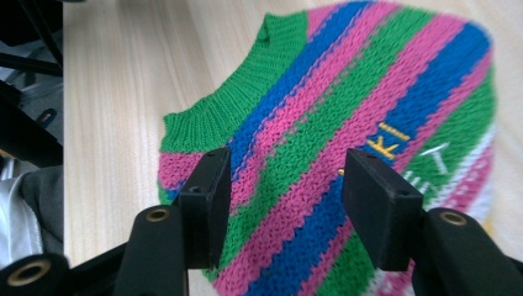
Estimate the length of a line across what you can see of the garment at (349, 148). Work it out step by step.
True size ≈ 15.4 cm
Opposite edges: (160, 148), (491, 148)
Apparent size = 491 - 160 = 331 px
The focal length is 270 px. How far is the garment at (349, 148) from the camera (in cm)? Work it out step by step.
Depth = focal length × true size / apparent size = 270 × 15.4 / 331 = 12.6 cm
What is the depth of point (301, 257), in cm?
10.8
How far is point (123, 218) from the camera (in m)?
0.14
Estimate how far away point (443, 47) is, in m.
0.12
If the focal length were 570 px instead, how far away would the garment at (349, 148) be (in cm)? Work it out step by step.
Depth = focal length × true size / apparent size = 570 × 15.4 / 331 = 26.5 cm
